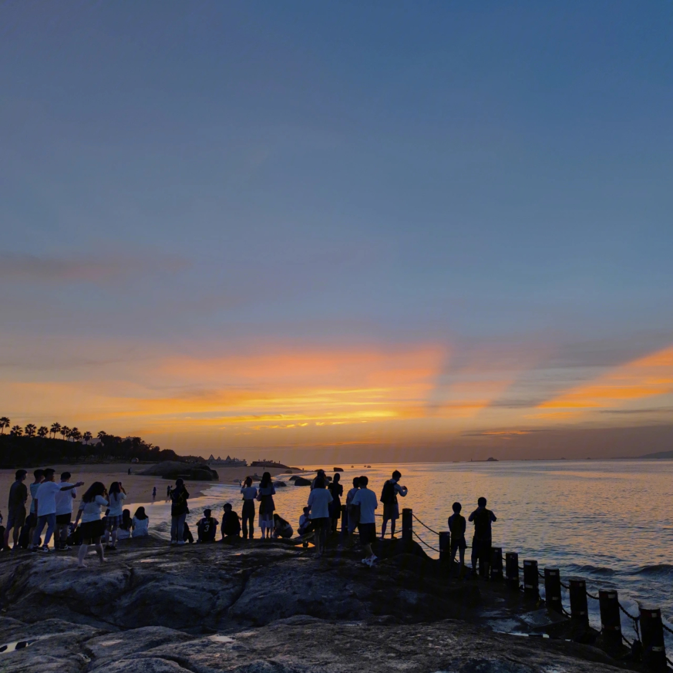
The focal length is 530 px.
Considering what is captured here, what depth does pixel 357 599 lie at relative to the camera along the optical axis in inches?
446

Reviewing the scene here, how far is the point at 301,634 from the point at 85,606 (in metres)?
5.66

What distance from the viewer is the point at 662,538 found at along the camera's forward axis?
36031 millimetres

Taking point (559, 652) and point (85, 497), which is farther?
point (85, 497)

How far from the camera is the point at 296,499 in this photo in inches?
2707

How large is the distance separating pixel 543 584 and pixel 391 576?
10.2m

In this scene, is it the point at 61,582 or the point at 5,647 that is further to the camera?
the point at 61,582

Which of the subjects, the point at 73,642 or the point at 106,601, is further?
the point at 106,601

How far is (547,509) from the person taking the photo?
2168 inches

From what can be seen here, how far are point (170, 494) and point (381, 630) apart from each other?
38.0 ft

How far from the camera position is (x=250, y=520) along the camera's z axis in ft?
62.6

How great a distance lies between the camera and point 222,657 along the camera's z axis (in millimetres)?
6422

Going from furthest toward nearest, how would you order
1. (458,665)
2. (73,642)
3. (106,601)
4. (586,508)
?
(586,508) → (106,601) → (73,642) → (458,665)

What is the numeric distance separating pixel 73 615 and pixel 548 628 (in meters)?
10.3

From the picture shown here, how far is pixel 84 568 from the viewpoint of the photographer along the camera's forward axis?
12242mm

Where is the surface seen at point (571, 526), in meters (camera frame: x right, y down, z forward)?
(18.22, 14.78, 41.28)

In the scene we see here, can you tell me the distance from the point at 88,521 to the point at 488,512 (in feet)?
35.5

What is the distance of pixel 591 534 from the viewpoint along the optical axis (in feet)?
122

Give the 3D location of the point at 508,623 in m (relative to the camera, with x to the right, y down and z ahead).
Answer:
(3.93, 6.56, 12.16)

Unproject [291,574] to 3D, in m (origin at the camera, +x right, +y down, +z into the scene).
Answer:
(-1.03, 5.45, 12.16)

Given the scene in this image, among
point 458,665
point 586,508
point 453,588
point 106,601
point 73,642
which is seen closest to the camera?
point 458,665

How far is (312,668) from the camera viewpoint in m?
6.14

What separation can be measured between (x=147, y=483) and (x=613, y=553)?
212 feet
